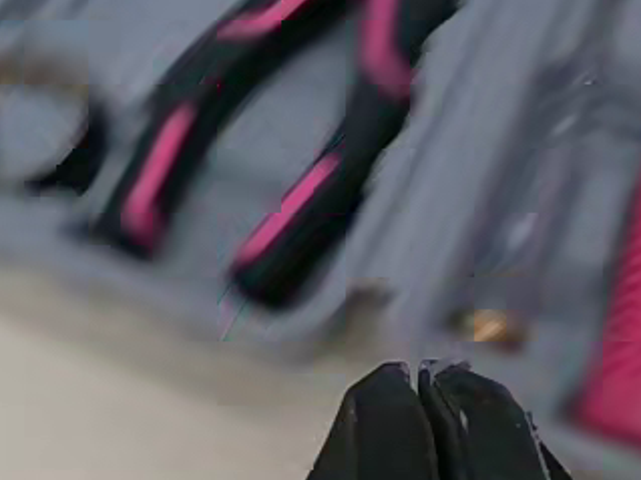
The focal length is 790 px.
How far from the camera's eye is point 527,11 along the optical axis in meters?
0.19

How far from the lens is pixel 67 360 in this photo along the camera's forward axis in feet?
0.54

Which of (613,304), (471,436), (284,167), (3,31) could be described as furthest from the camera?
(3,31)

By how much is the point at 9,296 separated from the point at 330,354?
0.07 meters

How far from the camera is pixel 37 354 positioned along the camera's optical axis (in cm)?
16.5

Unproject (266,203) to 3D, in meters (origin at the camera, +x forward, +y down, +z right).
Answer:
(0.171, -0.007, -0.011)

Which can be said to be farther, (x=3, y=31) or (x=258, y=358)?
(x=3, y=31)

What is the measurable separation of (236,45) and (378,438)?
0.14 metres

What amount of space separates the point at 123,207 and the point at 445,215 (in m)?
0.07

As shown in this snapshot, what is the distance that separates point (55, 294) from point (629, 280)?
4.68 inches

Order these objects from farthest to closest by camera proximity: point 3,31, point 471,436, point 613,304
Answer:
point 3,31 → point 613,304 → point 471,436

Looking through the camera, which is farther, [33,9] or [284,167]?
[33,9]

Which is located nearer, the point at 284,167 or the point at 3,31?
the point at 284,167

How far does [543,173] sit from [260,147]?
6.2 cm

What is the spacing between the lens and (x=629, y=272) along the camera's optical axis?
0.15 meters

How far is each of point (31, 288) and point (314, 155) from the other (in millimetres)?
68

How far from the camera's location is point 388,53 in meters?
0.18

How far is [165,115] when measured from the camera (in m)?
0.18

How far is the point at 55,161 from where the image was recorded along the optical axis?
0.18 m

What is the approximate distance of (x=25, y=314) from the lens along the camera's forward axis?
0.556ft

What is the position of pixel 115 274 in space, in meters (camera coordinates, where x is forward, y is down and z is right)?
(0.159, 0.007, -0.040)

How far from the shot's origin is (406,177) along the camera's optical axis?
167 millimetres

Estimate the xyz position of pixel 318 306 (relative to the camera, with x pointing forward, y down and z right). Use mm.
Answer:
(154, 13, 0)
